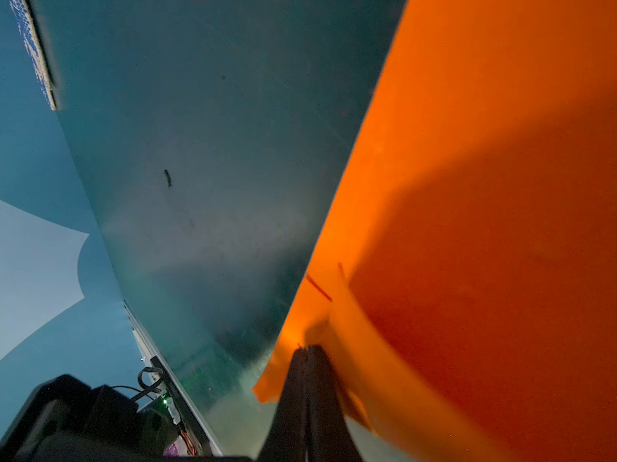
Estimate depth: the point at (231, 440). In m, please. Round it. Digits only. 0.24
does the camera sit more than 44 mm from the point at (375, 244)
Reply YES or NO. YES.
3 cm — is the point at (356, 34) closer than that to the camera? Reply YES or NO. NO.
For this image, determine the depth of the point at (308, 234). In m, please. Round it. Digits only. 0.08
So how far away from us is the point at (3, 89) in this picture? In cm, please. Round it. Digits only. 40
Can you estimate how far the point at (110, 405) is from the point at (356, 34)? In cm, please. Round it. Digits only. 18
